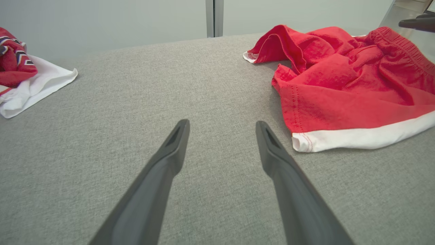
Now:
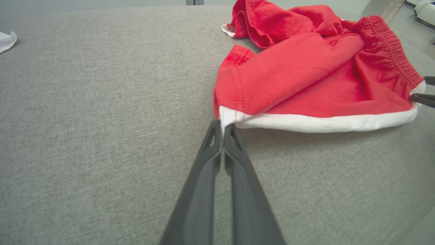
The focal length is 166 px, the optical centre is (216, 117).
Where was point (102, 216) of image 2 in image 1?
hidden
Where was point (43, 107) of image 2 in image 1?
[103, 128]
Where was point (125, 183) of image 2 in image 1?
[171, 190]
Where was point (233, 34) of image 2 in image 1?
[253, 60]
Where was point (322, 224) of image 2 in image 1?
[351, 233]
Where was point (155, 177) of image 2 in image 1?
[195, 184]
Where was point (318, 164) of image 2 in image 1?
[343, 175]
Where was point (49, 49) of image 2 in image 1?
[103, 81]
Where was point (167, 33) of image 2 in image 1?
[197, 64]
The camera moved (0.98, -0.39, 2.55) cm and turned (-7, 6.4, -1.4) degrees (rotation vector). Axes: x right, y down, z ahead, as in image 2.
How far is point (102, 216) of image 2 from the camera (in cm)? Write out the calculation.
In image 1: hidden, so can't triangulate
Estimated depth ≈ 10.7 cm
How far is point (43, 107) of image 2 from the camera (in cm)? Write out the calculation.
In image 1: (103, 128)
Lens distortion: too large to triangulate
Estimated depth ≈ 14.3 cm
